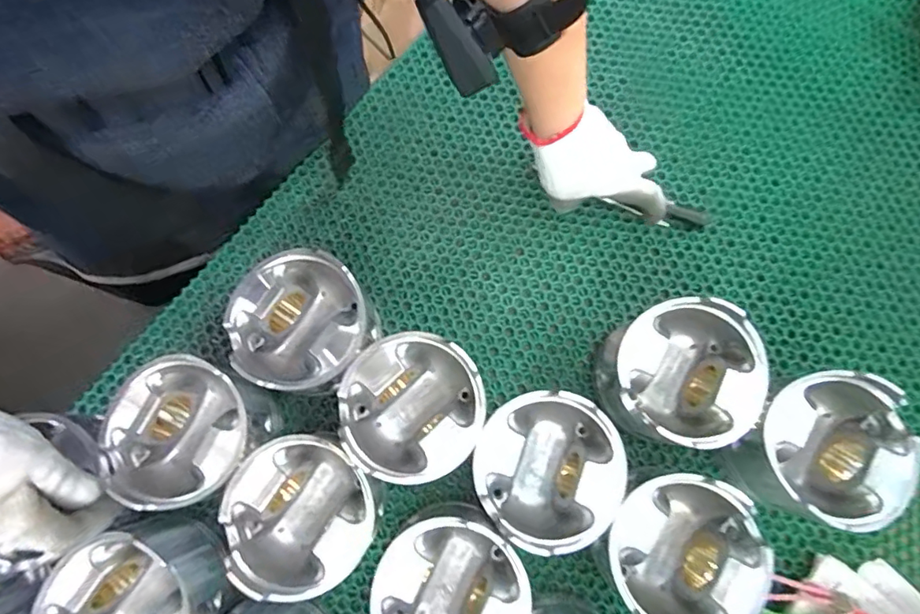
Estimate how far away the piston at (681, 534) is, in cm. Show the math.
Edges: (607, 550), (773, 550)
Actual span ≈ 12.9 cm
Span in the image = 773 - 607 = 166 px
Focal length ≈ 510 px
Distance from the camera = focal length · actual span / span in the image = 510 · 12.9 / 166 = 39.6 cm
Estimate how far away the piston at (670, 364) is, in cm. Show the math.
Edges: (593, 373), (769, 373)
Actual span ≈ 14.9 cm
Span in the image = 769 - 593 = 176 px
Distance from the camera = focal length · actual span / span in the image = 510 · 14.9 / 176 = 43.2 cm
